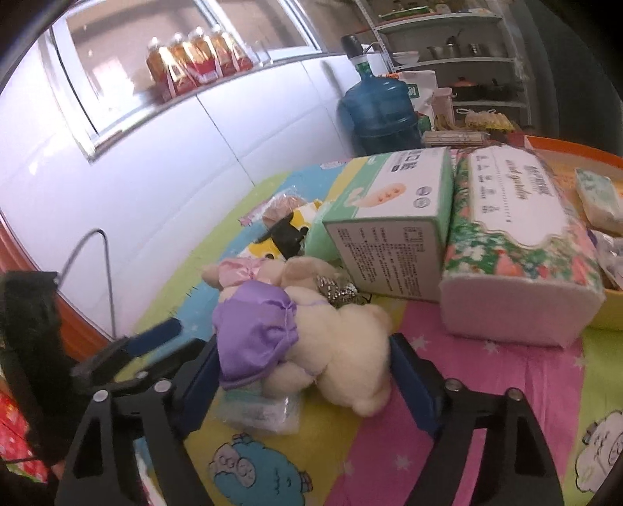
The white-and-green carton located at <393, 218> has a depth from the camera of 4.2 inches.
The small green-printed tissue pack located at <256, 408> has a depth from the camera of 4.4 inches.
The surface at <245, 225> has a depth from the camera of 14.2 inches.
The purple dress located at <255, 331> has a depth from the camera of 3.7 inches.
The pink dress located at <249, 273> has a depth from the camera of 6.6 inches.
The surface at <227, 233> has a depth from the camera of 14.8 inches.
